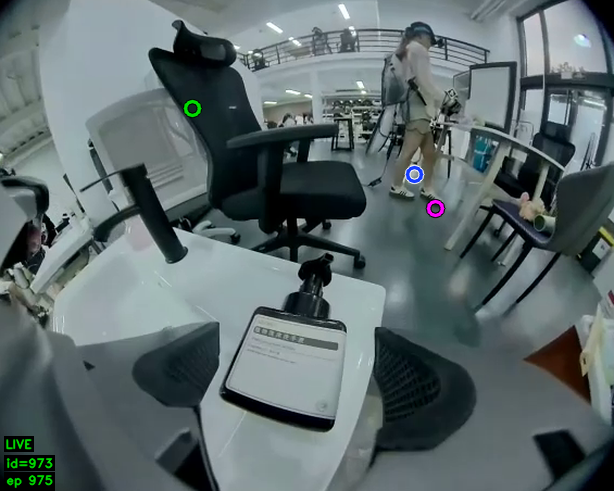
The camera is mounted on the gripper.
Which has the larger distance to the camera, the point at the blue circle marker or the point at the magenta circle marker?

The point at the blue circle marker.

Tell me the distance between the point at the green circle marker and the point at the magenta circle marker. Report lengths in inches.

69.7 inches.

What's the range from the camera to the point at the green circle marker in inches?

13.4 inches.

